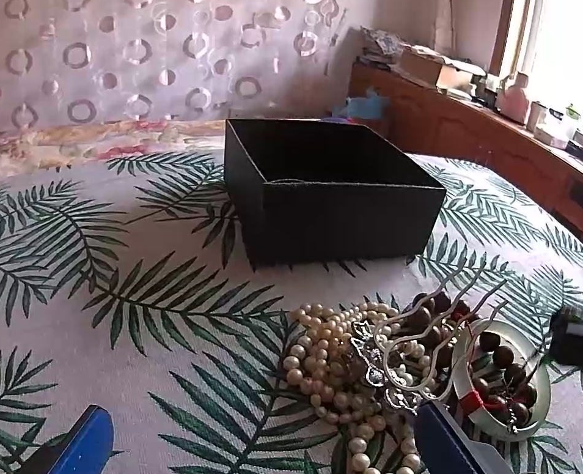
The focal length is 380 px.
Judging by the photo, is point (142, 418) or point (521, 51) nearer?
point (142, 418)

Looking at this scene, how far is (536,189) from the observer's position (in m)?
1.210

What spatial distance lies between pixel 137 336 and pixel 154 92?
6.606 ft

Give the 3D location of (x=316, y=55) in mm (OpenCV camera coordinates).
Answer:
(164, -1090, 2066)

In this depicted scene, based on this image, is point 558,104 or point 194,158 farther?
point 558,104

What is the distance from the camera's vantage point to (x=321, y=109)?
227.2 centimetres

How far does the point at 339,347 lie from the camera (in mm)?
168

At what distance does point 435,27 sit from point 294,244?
2218mm

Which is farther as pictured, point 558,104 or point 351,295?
point 558,104

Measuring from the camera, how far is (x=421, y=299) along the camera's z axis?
0.691 ft

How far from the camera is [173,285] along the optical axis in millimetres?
205

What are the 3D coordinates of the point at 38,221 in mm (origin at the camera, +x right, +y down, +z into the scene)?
(-194, -20, 244)

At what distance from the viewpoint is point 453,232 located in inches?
12.33

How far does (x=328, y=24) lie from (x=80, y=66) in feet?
4.545

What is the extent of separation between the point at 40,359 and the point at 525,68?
2.311 metres

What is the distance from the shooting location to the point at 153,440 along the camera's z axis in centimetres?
12.7

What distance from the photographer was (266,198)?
7.92 inches

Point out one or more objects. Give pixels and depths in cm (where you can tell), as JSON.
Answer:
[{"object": "pale green bangle", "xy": [531, 423]}, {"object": "silver hair comb", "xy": [394, 368], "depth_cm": 16.3}, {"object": "open black box", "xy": [330, 197], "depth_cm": 21.3}, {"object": "pearl necklace", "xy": [330, 374]}, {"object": "patterned curtain", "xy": [143, 19], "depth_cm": 162.3}, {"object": "cluttered wooden ledge", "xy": [541, 142], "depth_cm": 121.4}]
